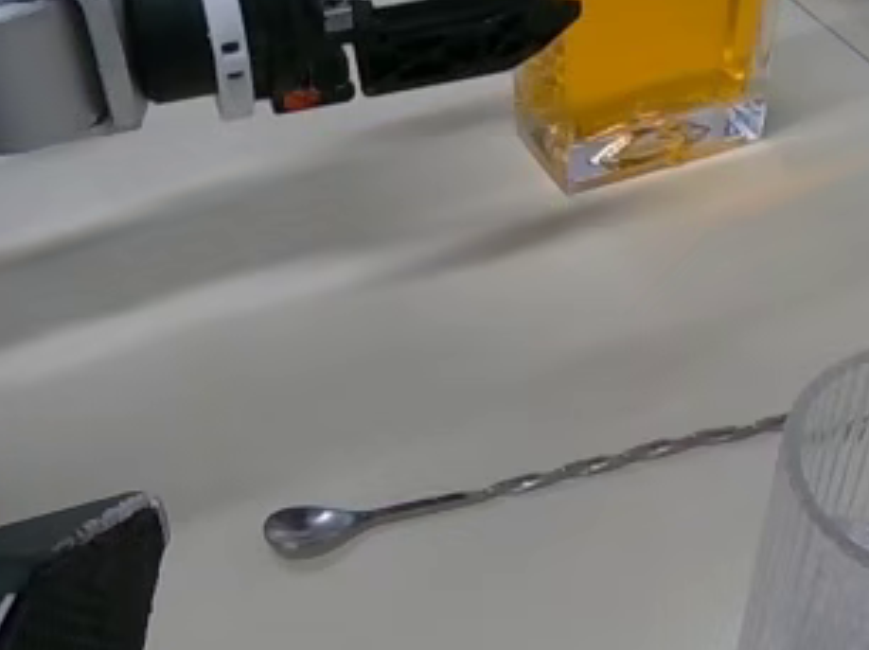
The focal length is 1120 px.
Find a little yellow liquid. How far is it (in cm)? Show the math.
Position in the image: (648, 78)
Endpoints: (523, 67), (767, 10)
Size in the image = sqrt((767 - 523)^2 + (67 - 10)^2) = 251 px
Actual size: about 9.1 cm
Distance = focal length * actual size / size in the image = 1120 * 9.1 / 251 = 40.6 cm
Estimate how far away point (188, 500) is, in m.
0.342
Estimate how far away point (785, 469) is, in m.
0.220
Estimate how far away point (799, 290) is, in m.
0.391
